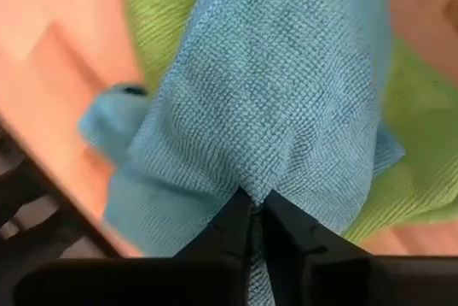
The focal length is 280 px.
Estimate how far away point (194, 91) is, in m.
0.11
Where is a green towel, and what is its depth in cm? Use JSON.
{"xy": [436, 187], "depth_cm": 12.6}
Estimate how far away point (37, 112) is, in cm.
19.6
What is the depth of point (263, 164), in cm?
10.0
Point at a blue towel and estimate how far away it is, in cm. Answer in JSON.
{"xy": [257, 121], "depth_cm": 10.3}
